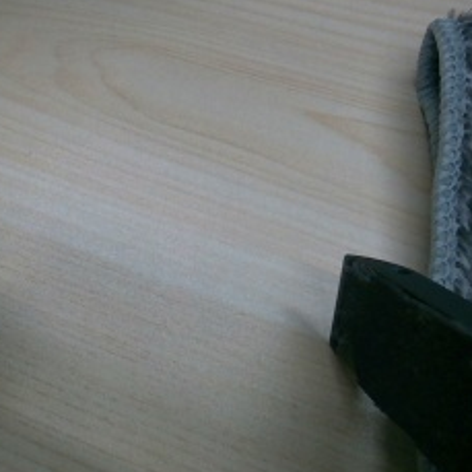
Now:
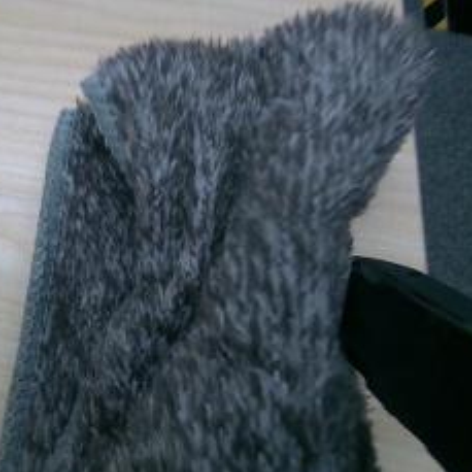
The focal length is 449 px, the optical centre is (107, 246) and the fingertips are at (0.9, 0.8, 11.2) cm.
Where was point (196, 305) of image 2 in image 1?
out of view
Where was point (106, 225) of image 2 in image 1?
out of view
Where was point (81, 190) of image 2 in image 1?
out of view
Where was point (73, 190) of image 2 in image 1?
out of view
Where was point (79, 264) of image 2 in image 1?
out of view
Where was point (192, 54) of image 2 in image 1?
out of view
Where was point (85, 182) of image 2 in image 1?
out of view
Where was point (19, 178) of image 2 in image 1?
[359, 91]
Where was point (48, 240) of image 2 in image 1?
[460, 125]
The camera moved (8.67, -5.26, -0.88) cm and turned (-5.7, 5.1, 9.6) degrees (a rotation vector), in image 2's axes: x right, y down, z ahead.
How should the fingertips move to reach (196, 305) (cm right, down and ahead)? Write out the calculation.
In image 1: out of view, so can't triangulate
Depth by eye ~ 8.9 cm
Right of the camera = (x - centre x) * depth / focal length = (196 - 107) * 8.9 / 449 = 1.8 cm
Down from the camera = (y - centre y) * depth / focal length = (305 - 246) * 8.9 / 449 = 1.2 cm
From the fingertips = (right, down, depth) - fingertips = (1.8, 1.2, 8.9) - (0.9, 0.8, 11.2) = (0.9, 0.4, -2.3) cm
Between the fingers? yes
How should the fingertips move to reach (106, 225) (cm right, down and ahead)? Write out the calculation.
In image 1: out of view, so can't triangulate
Depth by eye ~ 12.4 cm
Right of the camera = (x - centre x) * depth / focal length = (106 - 107) * 12.4 / 449 = 0.0 cm
Down from the camera = (y - centre y) * depth / focal length = (225 - 246) * 12.4 / 449 = -0.6 cm
From the fingertips = (right, down, depth) - fingertips = (0.0, -0.6, 12.4) - (0.9, 0.8, 11.2) = (-0.9, -1.4, 1.2) cm
Between the fingers? no
